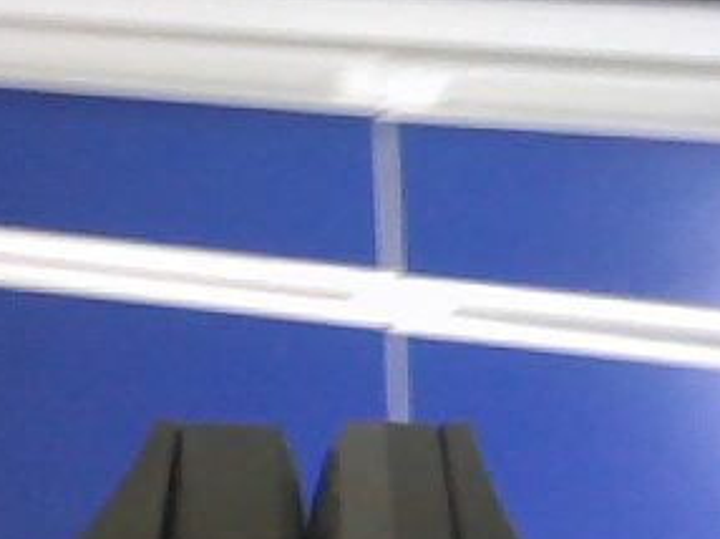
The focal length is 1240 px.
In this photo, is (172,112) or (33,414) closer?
(172,112)

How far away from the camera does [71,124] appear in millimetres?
642

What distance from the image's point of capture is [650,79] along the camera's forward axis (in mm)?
545

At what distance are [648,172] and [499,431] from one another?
20.1cm

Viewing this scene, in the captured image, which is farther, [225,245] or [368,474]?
[225,245]

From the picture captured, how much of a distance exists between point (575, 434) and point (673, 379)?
7.2 cm

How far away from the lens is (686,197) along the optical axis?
572 millimetres

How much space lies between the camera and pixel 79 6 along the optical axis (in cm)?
58.8

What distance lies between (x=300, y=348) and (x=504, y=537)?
598 millimetres

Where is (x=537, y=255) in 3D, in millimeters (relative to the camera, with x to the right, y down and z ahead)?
(87, -7, 615)

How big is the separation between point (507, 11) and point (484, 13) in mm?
11

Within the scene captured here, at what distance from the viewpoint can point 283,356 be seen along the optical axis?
0.70 meters

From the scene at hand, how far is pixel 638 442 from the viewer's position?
68.6 cm

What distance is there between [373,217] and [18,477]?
1.173ft

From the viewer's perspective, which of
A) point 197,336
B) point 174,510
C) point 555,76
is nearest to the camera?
point 174,510

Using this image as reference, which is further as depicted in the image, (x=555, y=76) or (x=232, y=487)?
(x=555, y=76)

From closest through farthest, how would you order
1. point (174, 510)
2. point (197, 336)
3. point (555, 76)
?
point (174, 510), point (555, 76), point (197, 336)

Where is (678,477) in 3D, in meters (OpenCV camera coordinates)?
(0.174, 0.113, 0.699)

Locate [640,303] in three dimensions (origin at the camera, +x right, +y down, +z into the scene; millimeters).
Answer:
(139, 17, 626)

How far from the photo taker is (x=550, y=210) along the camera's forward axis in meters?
0.59

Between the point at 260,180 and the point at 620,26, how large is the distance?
0.20 metres

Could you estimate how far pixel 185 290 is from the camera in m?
0.69

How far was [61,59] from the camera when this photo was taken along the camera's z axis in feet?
2.05
